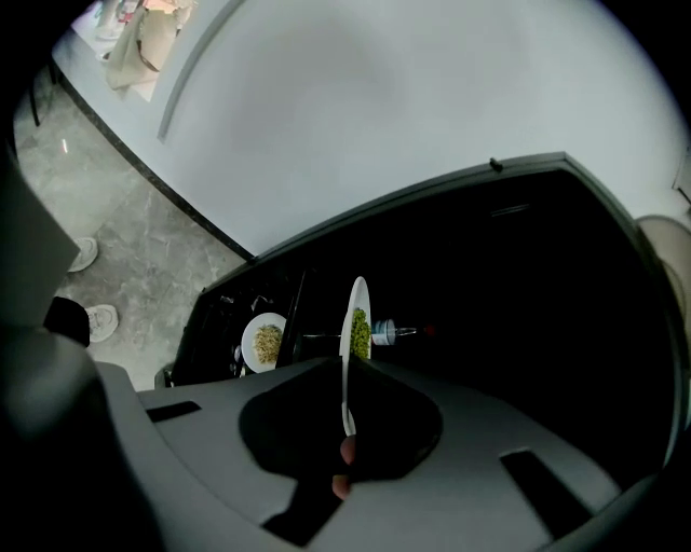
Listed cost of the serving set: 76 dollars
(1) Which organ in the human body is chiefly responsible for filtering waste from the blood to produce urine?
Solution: The kidney is the organ chiefly responsible for filtering waste from the blood to produce urine.
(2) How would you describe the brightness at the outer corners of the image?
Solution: The outer corners of the image are dark, fading to black.
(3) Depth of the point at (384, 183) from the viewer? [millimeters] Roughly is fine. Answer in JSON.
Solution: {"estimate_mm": 438}
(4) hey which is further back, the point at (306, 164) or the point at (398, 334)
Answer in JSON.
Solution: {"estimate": "point at (306, 164)"}
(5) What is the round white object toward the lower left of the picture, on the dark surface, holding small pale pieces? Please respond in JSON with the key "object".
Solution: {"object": "plate"}
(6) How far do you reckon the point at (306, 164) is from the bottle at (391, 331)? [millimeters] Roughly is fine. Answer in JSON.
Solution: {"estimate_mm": 521}
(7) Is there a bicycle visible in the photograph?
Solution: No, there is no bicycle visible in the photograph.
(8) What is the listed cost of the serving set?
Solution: The listed cost of the serving set is 76 dollars.
